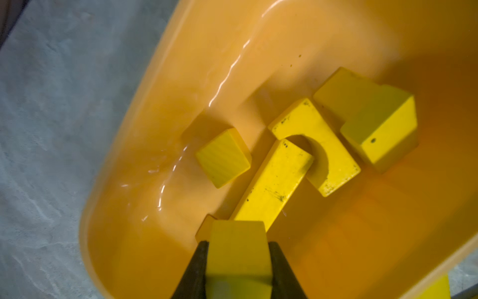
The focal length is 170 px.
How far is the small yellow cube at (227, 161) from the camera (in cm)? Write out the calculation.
Real span ≈ 3.0 cm
Edges: (212, 139), (237, 176)
Span in the image = √((237 - 212)² + (176 - 139)²) = 45 px
Depth = focal length · real span / span in the image = 170 · 3.0 / 45 = 11.3 cm
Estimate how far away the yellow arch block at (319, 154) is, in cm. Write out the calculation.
Real span ≈ 6.1 cm
Edges: (286, 110), (342, 184)
Span in the image = √((342 - 286)² + (184 - 110)²) = 93 px
Depth = focal length · real span / span in the image = 170 · 6.1 / 93 = 11.2 cm
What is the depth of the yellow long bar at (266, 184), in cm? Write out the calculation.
Real span ≈ 3.0 cm
Edges: (254, 177), (289, 198)
Span in the image = √((289 - 254)² + (198 - 177)²) = 41 px
Depth = focal length · real span / span in the image = 170 · 3.0 / 41 = 12.4 cm
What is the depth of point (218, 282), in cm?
6.3
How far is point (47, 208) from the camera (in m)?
0.186
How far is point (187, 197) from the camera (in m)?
0.157
